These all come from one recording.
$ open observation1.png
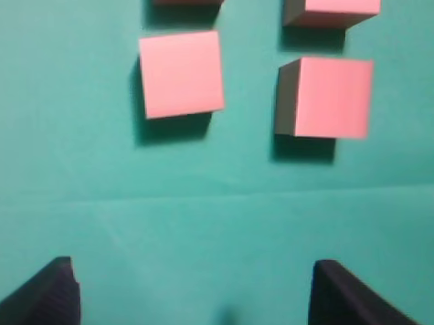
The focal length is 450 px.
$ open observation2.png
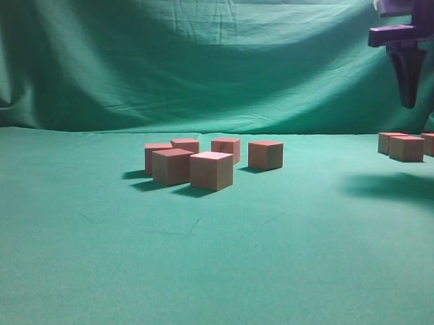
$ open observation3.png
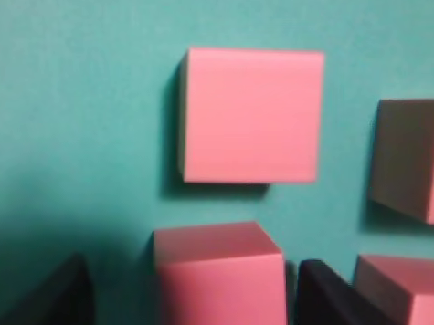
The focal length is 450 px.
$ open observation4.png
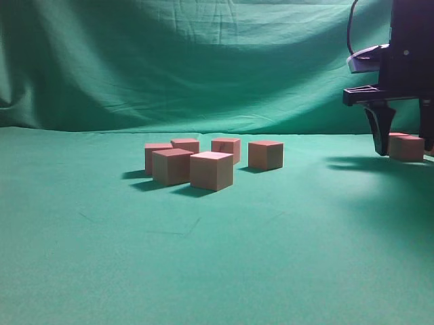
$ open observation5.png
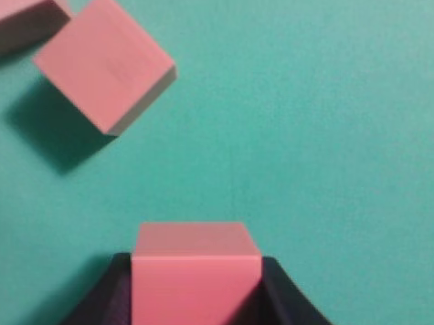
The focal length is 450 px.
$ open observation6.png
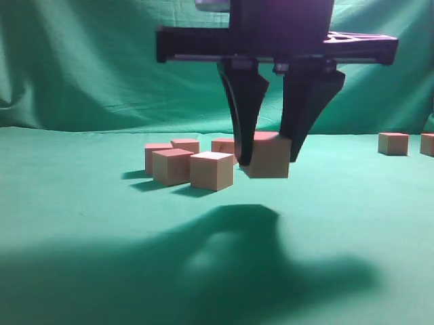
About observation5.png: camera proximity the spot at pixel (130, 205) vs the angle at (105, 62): angle at (105, 62)
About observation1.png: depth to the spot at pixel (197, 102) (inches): 7
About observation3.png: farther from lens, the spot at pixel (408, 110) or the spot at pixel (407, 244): spot at pixel (407, 244)
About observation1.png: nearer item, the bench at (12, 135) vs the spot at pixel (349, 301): spot at pixel (349, 301)
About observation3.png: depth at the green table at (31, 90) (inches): 5
